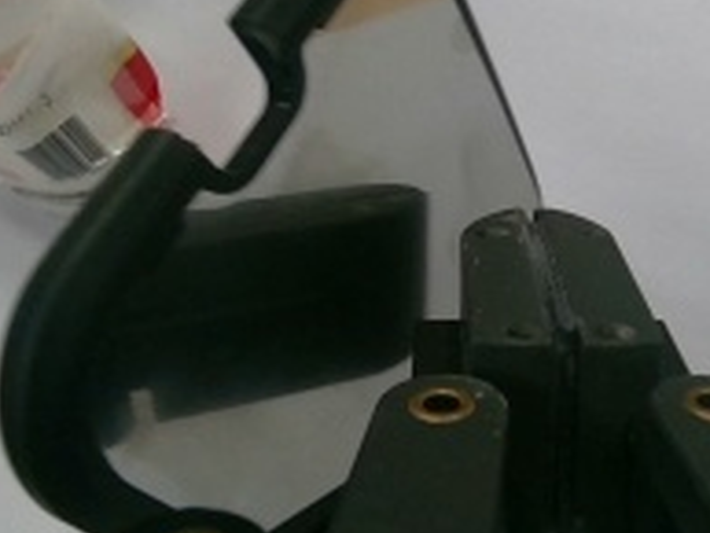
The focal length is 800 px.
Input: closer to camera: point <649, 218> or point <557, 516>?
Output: It looks like point <557, 516> is nearer.
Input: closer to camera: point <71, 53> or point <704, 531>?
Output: It looks like point <704, 531> is nearer.
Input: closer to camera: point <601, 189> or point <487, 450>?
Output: It looks like point <487, 450> is nearer.
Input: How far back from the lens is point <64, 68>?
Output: 10.8 inches from the camera.
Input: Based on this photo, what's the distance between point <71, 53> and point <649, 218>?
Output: Around 7.6 inches, point to point.
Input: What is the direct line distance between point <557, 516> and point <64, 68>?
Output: About 9.5 inches.
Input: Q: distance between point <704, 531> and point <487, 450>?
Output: Close to 0.7 inches.
